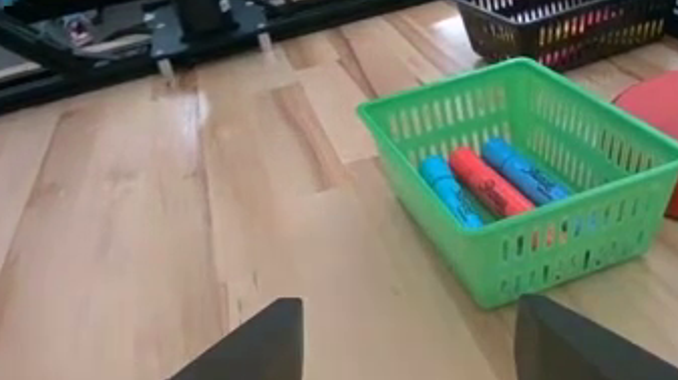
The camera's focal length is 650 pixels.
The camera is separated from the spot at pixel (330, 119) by 20.4in.
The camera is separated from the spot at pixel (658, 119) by 14.6in.
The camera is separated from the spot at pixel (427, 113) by 15.7in.
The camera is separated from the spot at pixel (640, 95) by 15.7in.
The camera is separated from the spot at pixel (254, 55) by 27.3in.
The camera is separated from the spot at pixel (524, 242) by 10.9in.
